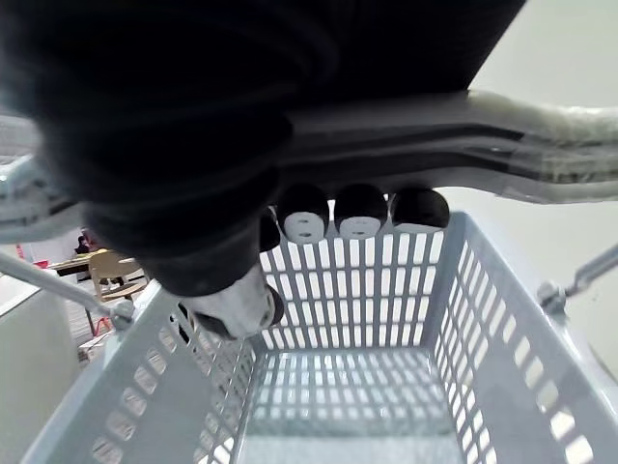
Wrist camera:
Q: Range to point column 343, row 115?
A: It's about 7.3 centimeters away.
Q: Camera distance of point column 453, row 275?
A: Its depth is about 28.0 centimeters.
Q: Point column 296, row 152 and point column 101, row 383: how much farther off is the second one?
A: That's about 6.0 centimeters.
Q: How far is it from point column 453, row 275 over to point column 343, row 115?
A: Close to 25.5 centimeters.
Q: I'd like the distance from the camera to point column 536, row 431.
A: Somewhere near 14.0 centimeters.
Q: Quick sanity check: point column 492, row 176 more than 4.1 centimeters out from the camera? True or false?
A: True
